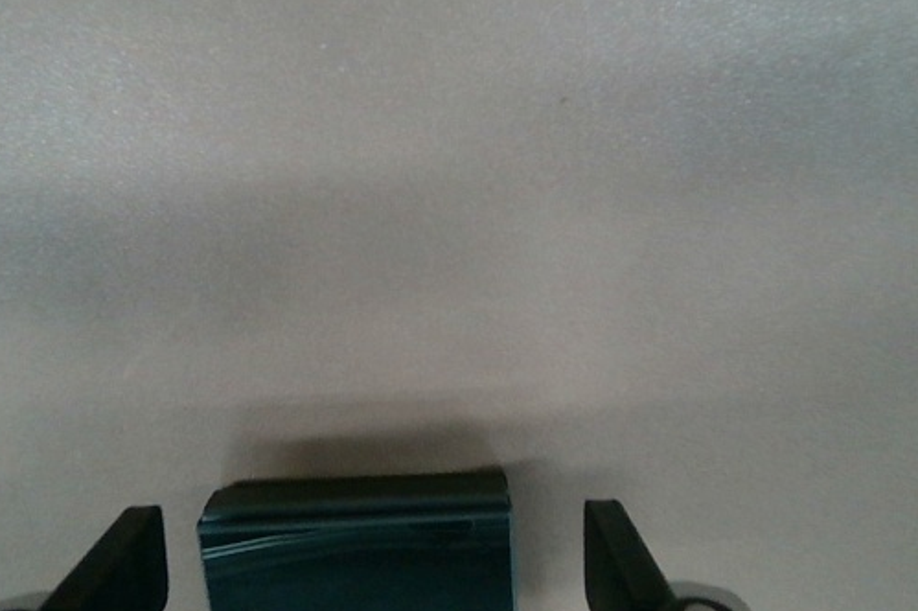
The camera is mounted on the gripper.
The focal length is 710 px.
Query: depth of the phone near <359, 587>
Result: Roughly 16 cm.
